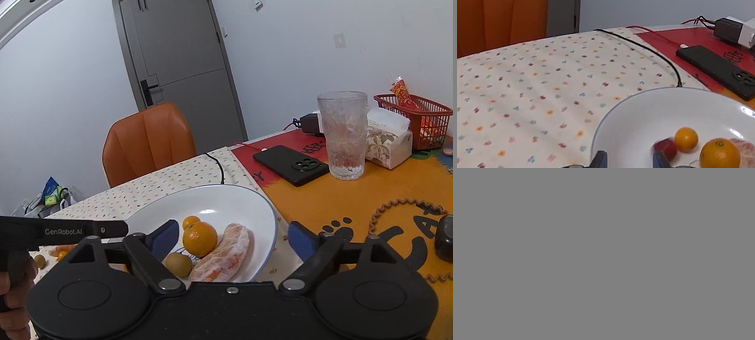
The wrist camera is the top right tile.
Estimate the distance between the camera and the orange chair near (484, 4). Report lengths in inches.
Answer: about 28.5 in
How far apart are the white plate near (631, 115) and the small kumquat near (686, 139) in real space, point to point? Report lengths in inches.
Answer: about 2.3 in
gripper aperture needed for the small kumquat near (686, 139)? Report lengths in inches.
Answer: about 1.0 in
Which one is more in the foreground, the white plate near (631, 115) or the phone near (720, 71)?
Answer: the white plate
